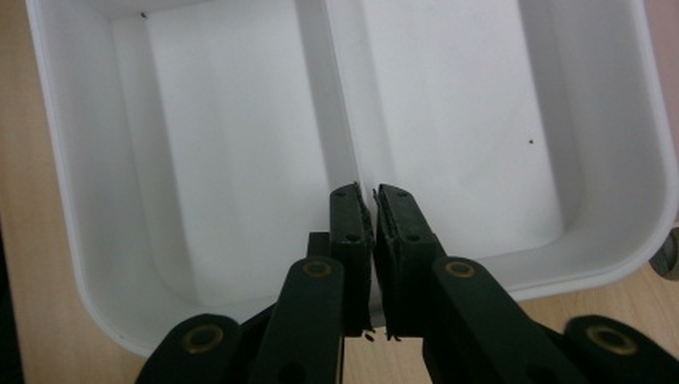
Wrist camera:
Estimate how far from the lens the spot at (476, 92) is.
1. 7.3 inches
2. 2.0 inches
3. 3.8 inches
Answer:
1. 7.3 inches
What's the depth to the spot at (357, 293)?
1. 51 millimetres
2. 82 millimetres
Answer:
2. 82 millimetres
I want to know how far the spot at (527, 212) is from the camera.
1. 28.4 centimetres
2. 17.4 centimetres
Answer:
2. 17.4 centimetres
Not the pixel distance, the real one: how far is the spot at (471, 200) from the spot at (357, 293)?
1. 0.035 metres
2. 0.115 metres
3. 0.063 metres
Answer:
2. 0.115 metres
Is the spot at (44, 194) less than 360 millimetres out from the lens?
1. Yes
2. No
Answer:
1. Yes
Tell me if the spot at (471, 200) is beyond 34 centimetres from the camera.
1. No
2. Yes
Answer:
1. No
